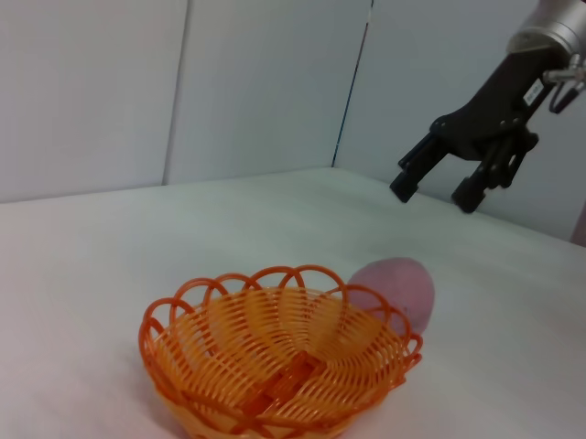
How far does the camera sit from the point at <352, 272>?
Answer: 490 millimeters
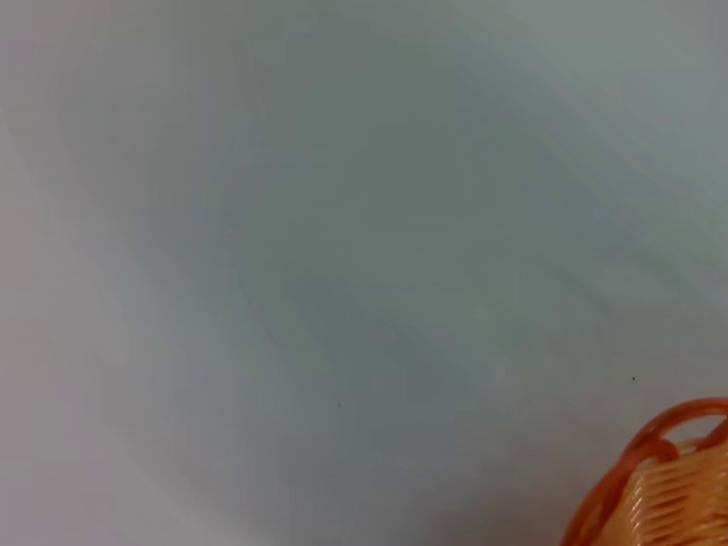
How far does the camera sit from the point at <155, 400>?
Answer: 207 millimeters
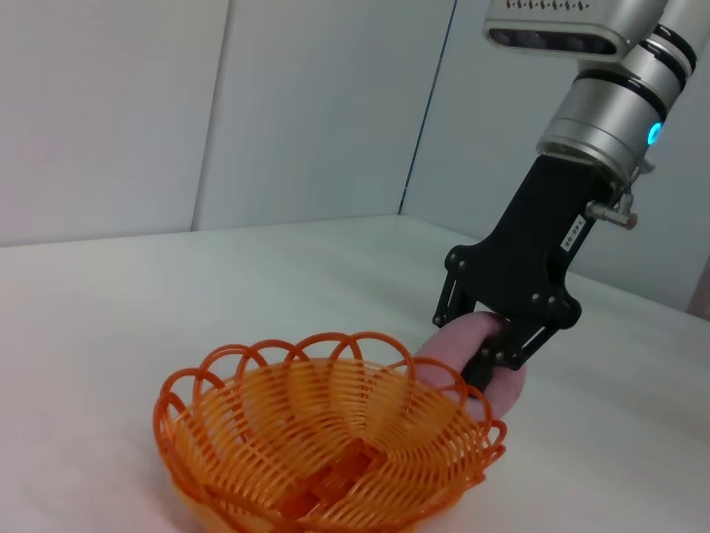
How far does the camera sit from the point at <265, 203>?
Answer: 672 millimeters
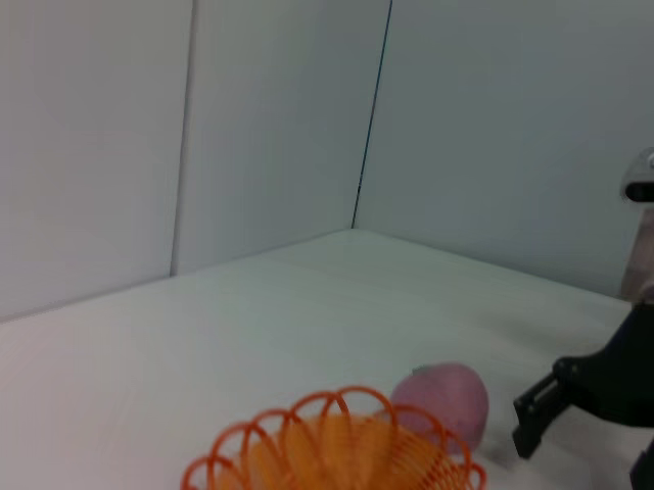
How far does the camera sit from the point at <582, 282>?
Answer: 803 millimeters
